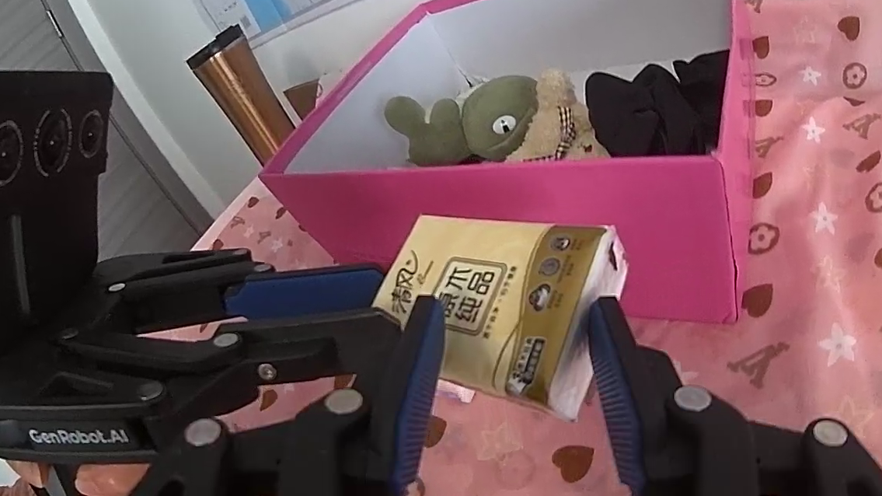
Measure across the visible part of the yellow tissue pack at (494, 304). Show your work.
Physical size ≈ 4.9 cm
Edge pixels: (467, 387), (522, 222)
Size in the image = sqrt((522 - 467)^2 + (387 - 222)^2) = 174 px
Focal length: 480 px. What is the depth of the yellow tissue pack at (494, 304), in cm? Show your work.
Depth = focal length * physical size / size in the image = 480 * 4.9 / 174 = 13.5 cm
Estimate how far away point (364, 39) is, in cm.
56.3
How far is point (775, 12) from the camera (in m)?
0.307
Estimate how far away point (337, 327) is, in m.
0.118
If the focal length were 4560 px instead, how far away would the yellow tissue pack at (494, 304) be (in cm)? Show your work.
Depth = focal length * physical size / size in the image = 4560 * 4.9 / 174 = 128.4 cm
